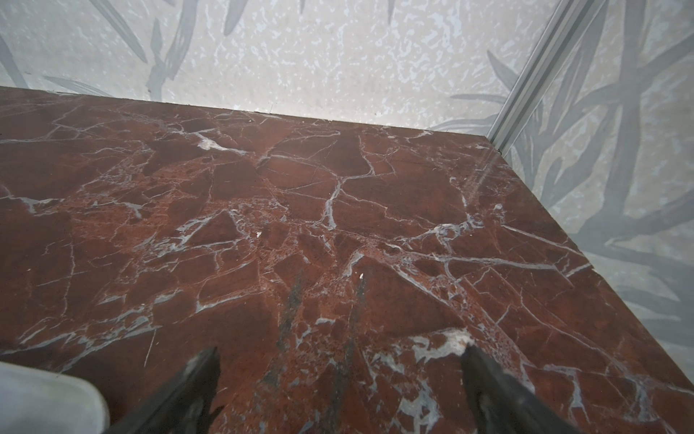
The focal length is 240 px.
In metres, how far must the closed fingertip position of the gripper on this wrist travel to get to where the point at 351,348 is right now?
0.09

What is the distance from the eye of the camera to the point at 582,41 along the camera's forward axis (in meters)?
0.33

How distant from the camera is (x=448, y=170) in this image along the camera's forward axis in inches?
13.58

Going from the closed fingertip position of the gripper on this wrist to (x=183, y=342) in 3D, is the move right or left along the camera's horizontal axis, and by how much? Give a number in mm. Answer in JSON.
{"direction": "left", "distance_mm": 105}

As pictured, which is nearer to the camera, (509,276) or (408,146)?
(509,276)

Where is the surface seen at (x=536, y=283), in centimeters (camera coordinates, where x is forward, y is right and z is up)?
(23.1, 18.8, -5.7)

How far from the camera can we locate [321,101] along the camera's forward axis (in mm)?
424

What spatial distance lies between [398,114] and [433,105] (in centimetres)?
6.2

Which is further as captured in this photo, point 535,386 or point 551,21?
point 551,21

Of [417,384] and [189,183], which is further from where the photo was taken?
[189,183]

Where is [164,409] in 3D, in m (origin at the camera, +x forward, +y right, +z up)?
(0.067, -0.048, -0.049)

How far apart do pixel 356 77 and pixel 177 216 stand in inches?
12.93

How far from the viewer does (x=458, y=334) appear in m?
0.19

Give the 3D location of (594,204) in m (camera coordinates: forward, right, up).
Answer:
(0.309, 0.325, 0.016)

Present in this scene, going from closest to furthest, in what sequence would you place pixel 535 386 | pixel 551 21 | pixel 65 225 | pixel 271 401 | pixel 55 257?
pixel 271 401 → pixel 535 386 → pixel 55 257 → pixel 65 225 → pixel 551 21

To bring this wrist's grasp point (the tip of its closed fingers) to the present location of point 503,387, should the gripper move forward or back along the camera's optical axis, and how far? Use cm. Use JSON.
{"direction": "back", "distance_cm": 2.3}

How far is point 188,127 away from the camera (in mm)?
343

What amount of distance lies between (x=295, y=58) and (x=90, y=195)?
0.31 m

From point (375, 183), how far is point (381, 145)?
0.09 m

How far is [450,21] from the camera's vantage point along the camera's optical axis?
35.6 centimetres

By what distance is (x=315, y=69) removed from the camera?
1.289 ft

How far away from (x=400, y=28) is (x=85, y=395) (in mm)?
477

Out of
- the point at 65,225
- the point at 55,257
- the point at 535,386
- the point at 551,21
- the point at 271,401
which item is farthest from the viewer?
the point at 551,21

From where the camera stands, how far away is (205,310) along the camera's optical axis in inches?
7.06

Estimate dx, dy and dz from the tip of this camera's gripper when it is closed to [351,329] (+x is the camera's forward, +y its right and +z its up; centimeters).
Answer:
(8.7, 0.9, -2.6)

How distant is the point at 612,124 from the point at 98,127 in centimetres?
64.6

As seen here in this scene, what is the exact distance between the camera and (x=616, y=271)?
28.2 cm
